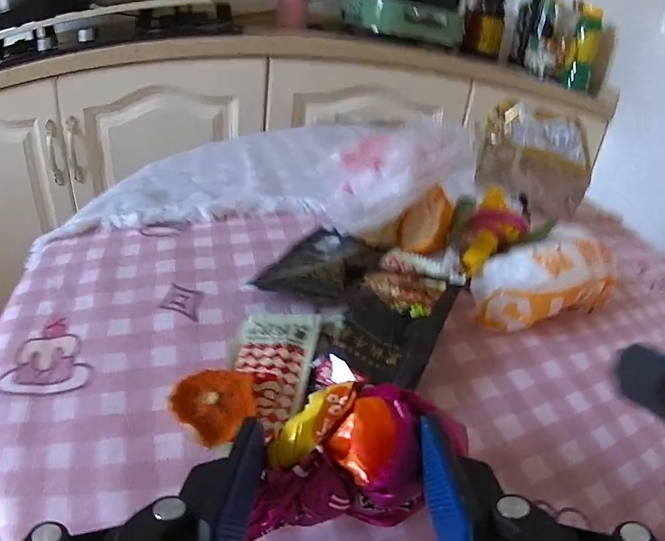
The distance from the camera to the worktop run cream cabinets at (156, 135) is 29 inches.
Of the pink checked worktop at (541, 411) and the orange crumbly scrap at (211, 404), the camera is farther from the pink checked worktop.
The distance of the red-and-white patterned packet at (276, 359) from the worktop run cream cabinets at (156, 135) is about 27 inches.
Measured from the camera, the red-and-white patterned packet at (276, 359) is 7 inches away.
